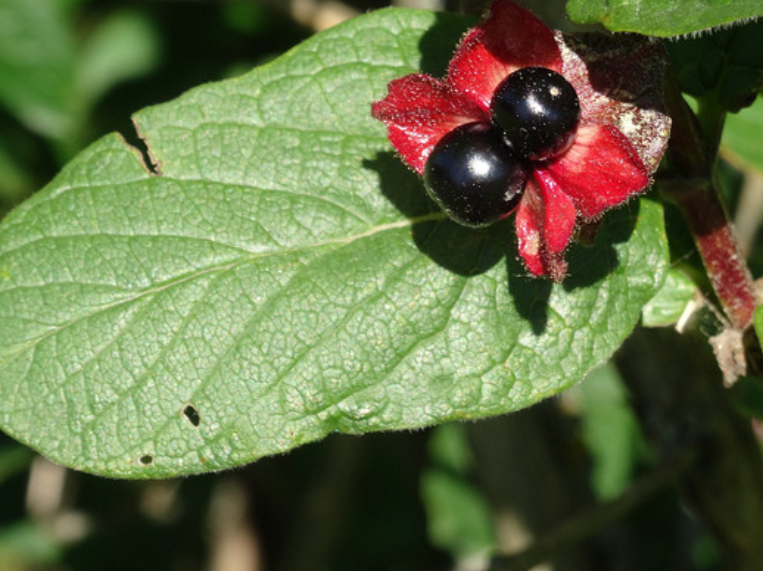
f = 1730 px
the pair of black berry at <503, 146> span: 1.6 cm.
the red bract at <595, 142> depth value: 15.6 cm.
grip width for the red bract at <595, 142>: 2.5 cm.
